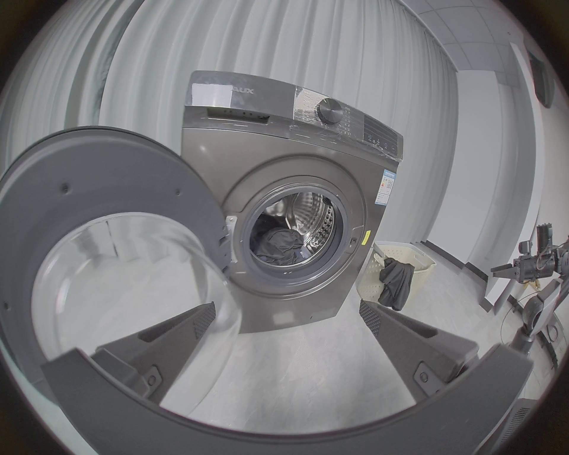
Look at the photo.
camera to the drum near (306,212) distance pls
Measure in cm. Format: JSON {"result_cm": 71.5}
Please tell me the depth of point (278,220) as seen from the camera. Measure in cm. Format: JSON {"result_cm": 69.5}
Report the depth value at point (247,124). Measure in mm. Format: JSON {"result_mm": 261}
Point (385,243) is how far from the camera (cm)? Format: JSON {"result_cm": 83.0}
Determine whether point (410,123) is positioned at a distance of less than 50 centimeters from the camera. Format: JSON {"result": false}
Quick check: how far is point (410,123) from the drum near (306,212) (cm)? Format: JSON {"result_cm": 131.1}
